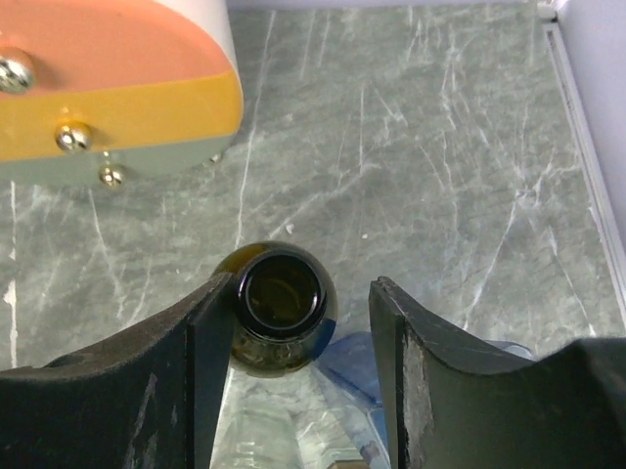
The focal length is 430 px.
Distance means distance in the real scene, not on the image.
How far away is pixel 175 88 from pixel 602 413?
0.28 metres

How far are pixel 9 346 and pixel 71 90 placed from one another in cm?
26.1

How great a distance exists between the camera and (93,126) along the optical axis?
0.29 m

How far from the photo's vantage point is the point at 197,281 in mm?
407

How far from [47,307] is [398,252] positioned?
13.26 inches

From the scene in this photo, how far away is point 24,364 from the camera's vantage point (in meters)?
0.38

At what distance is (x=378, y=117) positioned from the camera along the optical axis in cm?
46.3

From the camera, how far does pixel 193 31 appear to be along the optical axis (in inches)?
8.98

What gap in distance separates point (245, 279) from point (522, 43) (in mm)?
514

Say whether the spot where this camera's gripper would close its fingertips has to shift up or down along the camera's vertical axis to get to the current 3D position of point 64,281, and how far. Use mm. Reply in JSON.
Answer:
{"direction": "down", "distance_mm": 26}

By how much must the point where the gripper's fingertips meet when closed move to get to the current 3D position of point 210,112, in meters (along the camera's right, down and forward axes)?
(-0.069, -0.105, 0.153)

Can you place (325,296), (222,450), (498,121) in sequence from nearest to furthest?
(325,296) < (222,450) < (498,121)

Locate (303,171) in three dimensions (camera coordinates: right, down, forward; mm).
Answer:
(-10, -65, 441)

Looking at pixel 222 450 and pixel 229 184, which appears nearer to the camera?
pixel 222 450

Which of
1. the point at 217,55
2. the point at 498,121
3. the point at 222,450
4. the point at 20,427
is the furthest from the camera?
the point at 498,121

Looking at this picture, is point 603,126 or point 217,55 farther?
point 603,126

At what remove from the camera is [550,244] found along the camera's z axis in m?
0.45

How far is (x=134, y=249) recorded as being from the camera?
0.41 meters

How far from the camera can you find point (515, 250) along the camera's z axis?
1.468 feet

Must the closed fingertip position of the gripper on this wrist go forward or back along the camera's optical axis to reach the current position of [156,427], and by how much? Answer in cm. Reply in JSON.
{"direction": "back", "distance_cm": 7.8}

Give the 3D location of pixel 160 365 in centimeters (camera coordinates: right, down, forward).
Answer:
(-2.7, 2.4, 7.6)

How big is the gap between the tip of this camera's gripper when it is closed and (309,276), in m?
0.005

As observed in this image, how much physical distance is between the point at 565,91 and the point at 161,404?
1.890 ft

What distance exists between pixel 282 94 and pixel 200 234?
0.17m

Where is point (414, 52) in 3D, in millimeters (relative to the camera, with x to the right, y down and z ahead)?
(117, -210, 484)

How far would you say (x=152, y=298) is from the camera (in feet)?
1.31
